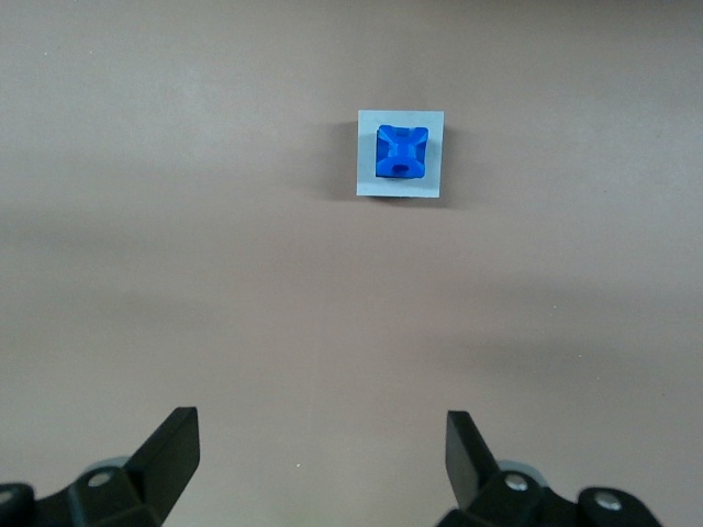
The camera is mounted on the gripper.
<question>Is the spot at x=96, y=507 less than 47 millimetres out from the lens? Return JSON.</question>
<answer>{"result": false}</answer>
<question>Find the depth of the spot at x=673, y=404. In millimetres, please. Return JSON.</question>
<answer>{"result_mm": 569}</answer>
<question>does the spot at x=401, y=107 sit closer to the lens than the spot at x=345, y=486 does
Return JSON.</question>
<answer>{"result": true}</answer>
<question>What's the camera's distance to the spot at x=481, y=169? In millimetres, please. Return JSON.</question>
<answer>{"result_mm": 529}</answer>
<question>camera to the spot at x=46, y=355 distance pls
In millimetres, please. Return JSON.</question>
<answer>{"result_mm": 608}</answer>
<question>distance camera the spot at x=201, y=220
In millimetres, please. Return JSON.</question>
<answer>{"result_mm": 560}</answer>
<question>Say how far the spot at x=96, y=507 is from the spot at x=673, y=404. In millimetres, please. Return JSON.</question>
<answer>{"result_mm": 698}</answer>
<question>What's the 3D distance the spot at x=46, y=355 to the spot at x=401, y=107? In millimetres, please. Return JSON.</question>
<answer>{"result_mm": 607}</answer>
